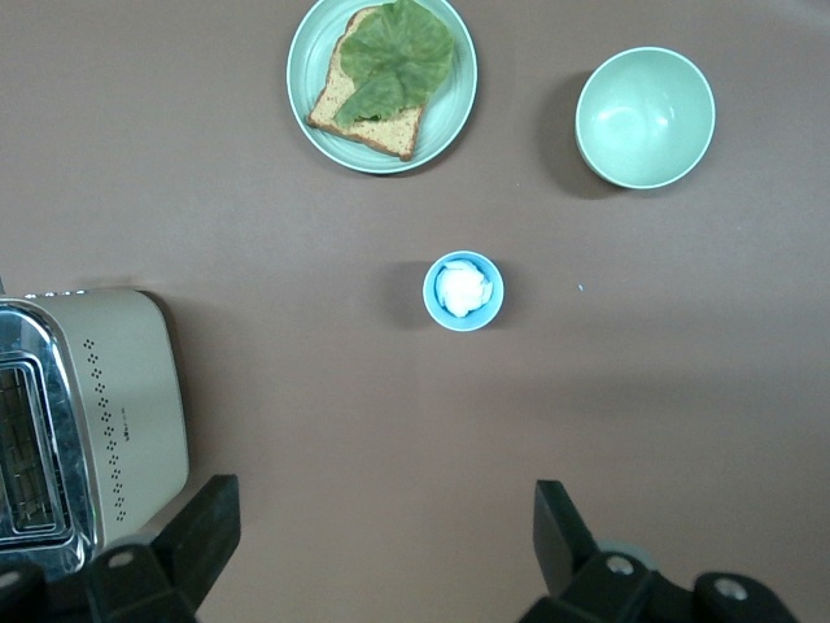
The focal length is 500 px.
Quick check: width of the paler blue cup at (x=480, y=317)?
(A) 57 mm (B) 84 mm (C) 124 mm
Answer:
(B) 84 mm
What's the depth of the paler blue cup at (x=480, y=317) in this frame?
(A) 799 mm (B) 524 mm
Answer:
(B) 524 mm
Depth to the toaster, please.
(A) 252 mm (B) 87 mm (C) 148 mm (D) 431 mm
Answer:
(D) 431 mm
